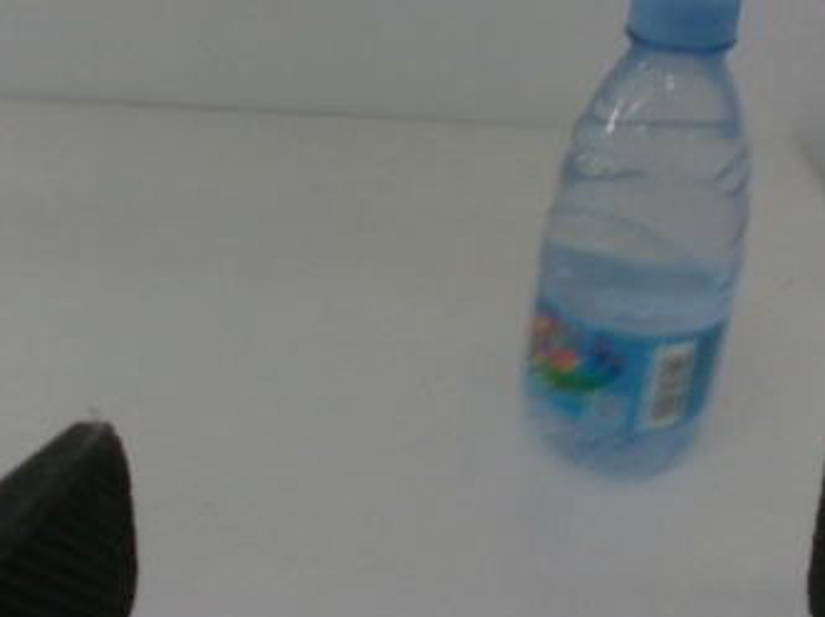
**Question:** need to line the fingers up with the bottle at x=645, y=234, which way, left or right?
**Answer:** right

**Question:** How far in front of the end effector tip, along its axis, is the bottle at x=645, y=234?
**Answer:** 21.7 cm

